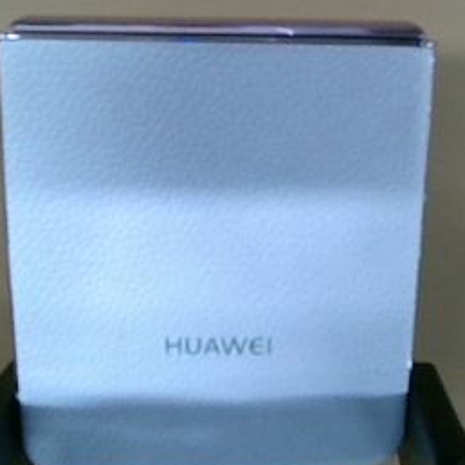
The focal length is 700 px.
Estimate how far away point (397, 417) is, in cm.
13.9
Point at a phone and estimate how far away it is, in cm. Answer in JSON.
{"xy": [217, 177], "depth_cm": 12.9}
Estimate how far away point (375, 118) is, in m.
0.13
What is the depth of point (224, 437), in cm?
13.8
